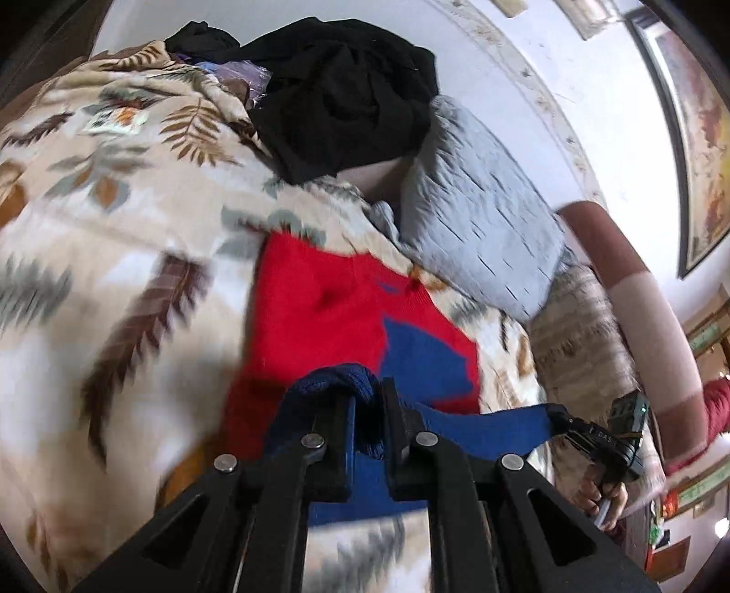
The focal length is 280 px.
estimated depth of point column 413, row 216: 18.7 inches
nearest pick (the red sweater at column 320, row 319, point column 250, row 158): the red sweater at column 320, row 319
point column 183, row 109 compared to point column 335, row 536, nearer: point column 335, row 536
